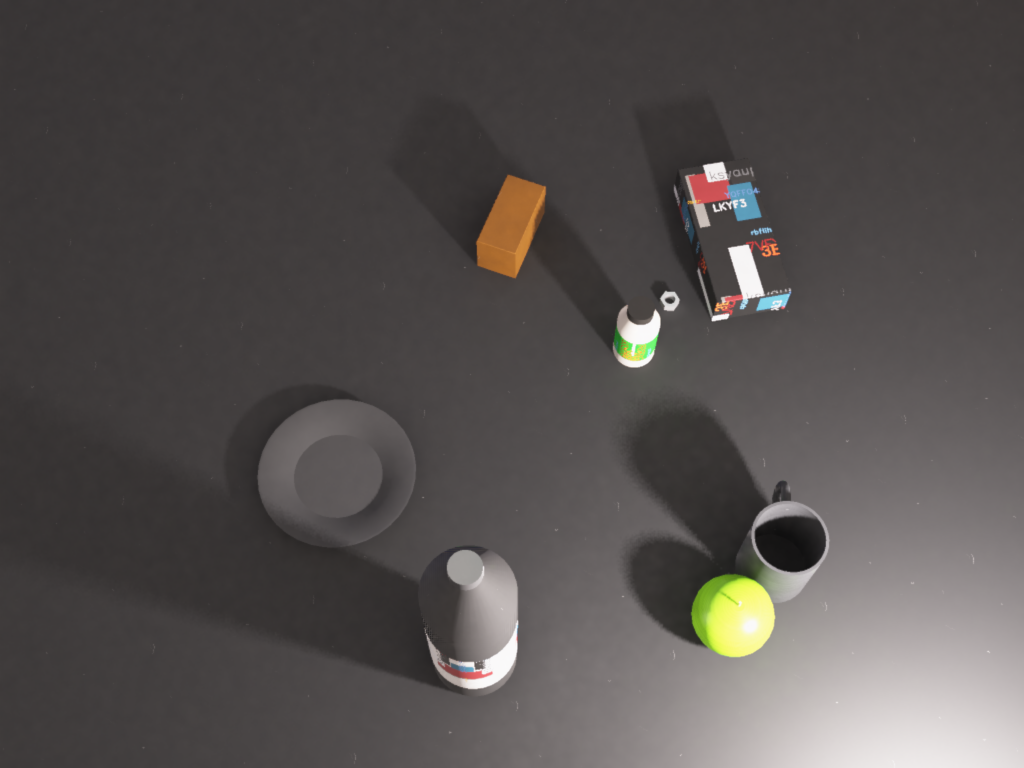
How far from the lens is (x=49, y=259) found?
1.56 metres

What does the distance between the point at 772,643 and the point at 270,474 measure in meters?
0.57

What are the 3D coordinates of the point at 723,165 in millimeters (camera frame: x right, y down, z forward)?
(253, -262, 1561)

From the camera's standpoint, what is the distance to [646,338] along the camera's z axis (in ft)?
4.71

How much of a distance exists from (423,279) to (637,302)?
275 mm

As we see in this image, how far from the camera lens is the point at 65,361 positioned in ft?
4.92

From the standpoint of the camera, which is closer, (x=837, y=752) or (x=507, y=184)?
(x=837, y=752)

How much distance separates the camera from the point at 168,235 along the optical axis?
5.155ft

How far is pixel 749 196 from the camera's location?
154.3cm

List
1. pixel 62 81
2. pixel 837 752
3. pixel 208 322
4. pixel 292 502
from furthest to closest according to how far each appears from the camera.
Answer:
pixel 62 81, pixel 208 322, pixel 292 502, pixel 837 752

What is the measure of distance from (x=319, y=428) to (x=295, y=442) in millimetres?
31

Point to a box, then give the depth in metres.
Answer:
(511, 226), 1.510 metres

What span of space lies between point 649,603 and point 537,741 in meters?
0.19

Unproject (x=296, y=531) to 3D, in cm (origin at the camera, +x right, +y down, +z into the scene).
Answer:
(-23.1, 15.8, 139.9)

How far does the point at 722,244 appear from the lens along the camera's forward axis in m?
1.51

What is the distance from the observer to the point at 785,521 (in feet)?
4.49

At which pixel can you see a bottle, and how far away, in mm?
(636,332), 1430 mm

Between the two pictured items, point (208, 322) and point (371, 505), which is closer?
point (371, 505)

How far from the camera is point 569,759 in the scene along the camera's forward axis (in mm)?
1315
